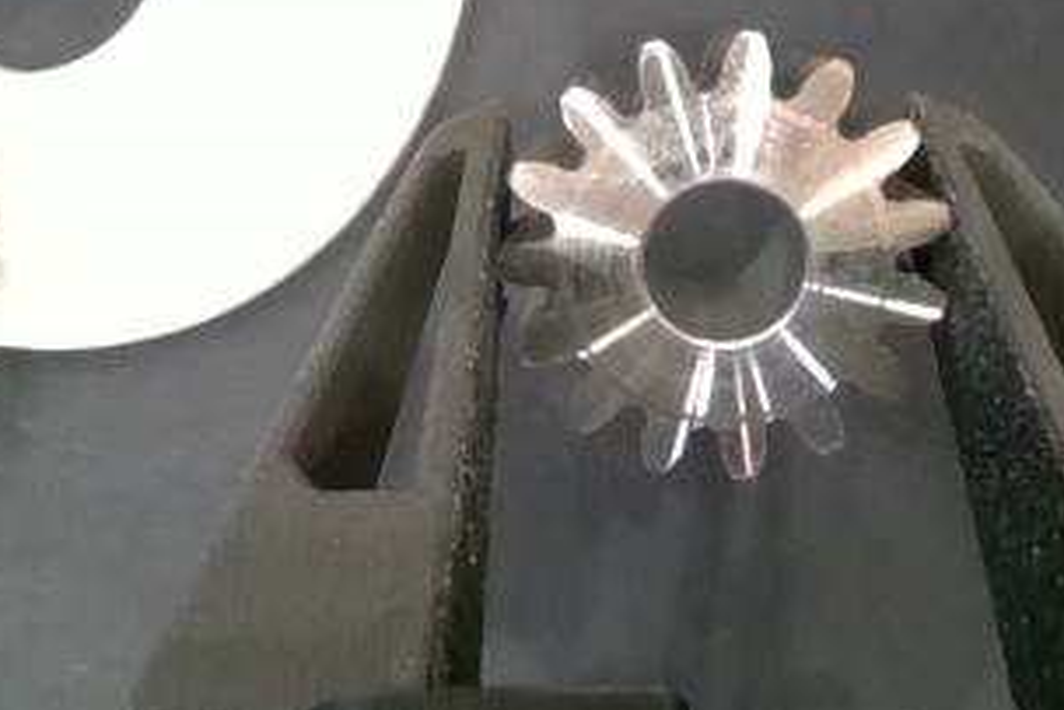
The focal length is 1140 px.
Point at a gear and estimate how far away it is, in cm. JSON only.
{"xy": [680, 218], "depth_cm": 10.3}
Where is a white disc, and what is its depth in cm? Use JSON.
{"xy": [190, 152], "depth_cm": 17.6}
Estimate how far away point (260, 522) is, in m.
0.07
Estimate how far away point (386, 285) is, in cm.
9.3
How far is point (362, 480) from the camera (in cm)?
8.6
